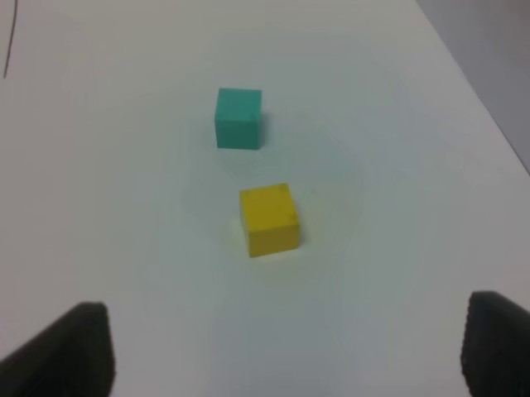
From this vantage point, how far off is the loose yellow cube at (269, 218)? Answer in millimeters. It's about 396 millimeters away.
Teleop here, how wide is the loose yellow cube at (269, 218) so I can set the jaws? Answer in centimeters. Probably around 4 centimeters.
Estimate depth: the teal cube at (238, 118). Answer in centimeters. About 47 centimeters.
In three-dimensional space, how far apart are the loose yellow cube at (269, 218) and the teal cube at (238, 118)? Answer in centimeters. I'd say 12 centimeters.
